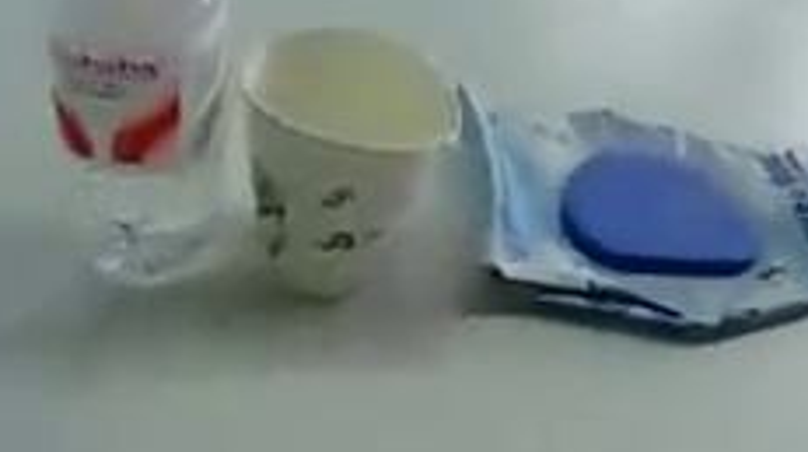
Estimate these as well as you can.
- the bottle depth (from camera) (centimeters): 19.3
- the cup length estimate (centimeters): 8.9
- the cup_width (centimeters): 6.0
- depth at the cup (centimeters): 25.9
